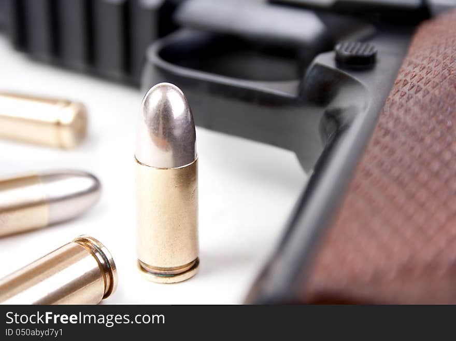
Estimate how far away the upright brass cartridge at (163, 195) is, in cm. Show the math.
Endpoints: (164, 82), (169, 283)
Actual span ≈ 3.1 cm
Span in pixels = sqrt((169 - 164)^2 + (283 - 82)^2) = 201 px
Focal length ≈ 1030 px
Distance = focal length * actual span / span in pixels = 1030 * 3.1 / 201 = 15.9 cm
